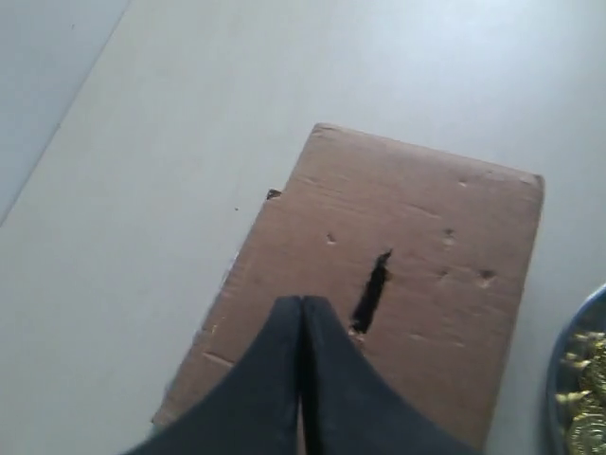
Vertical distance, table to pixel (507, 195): 4.2 in
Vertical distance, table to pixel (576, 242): 0.0 in
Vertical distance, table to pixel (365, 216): 4.2 in
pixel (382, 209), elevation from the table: 4.2 in
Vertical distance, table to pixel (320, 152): 4.2 in
